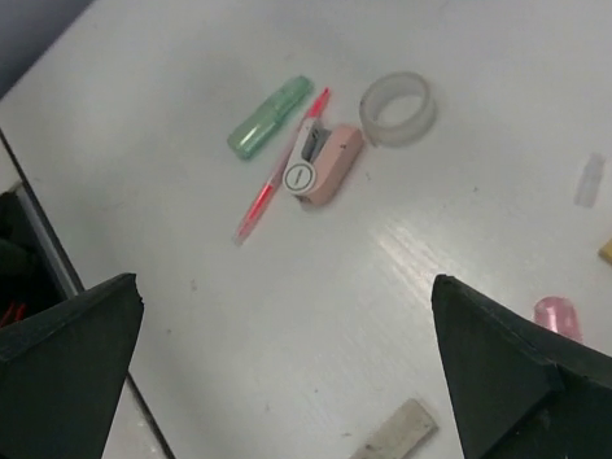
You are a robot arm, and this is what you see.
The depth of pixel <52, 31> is 63.5 cm.
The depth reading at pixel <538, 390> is 8.2 cm.
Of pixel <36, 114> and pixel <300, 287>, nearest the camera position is pixel <300, 287>.
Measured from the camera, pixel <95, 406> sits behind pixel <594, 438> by 5.3 cm.
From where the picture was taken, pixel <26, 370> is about 9.0 cm away.
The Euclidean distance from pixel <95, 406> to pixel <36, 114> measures 54.1 cm.
